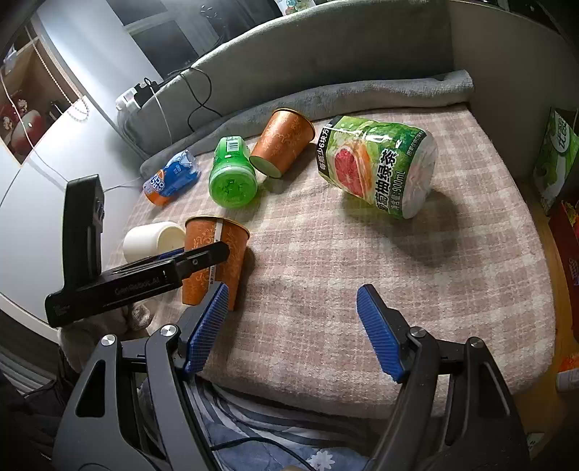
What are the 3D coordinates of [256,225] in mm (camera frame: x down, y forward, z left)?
(-4, 273, 42)

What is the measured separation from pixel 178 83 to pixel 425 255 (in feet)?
1.745

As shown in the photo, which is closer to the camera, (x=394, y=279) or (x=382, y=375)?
(x=382, y=375)

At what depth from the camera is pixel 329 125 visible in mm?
192

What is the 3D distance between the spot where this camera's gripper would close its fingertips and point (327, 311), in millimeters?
65

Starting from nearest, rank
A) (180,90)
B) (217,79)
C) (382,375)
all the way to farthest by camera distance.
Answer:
(382,375), (217,79), (180,90)

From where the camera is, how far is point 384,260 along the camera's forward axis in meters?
0.180

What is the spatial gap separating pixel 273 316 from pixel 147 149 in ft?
2.119

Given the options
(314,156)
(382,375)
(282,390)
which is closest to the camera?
(382,375)

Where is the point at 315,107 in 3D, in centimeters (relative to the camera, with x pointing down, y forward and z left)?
(-20.2, 33.2, -4.0)

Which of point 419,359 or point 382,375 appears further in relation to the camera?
point 382,375

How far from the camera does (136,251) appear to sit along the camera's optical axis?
0.245m

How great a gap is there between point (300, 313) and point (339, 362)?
0.184 ft

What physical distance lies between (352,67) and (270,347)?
415 millimetres

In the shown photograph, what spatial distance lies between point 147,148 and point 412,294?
2.390 ft

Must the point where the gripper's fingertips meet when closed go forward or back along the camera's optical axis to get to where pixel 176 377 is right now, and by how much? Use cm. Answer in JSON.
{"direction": "back", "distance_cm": 7.9}

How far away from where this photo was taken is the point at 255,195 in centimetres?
30.6

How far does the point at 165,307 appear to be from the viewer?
10.11 inches

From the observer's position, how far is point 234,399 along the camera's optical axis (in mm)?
198

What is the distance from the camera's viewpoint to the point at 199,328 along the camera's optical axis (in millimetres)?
78

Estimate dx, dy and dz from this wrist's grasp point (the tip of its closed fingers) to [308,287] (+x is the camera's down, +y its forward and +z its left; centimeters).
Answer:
(1.6, 6.6, -1.5)

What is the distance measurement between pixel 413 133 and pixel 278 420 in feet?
0.962

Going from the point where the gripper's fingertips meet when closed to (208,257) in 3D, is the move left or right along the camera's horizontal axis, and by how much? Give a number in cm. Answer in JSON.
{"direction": "left", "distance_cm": 6.8}

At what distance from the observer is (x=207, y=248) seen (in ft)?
0.573

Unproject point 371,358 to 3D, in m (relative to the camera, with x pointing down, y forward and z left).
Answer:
(0.098, 0.141, -0.061)

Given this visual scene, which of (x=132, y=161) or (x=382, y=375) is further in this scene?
(x=132, y=161)

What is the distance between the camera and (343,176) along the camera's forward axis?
0.622 ft
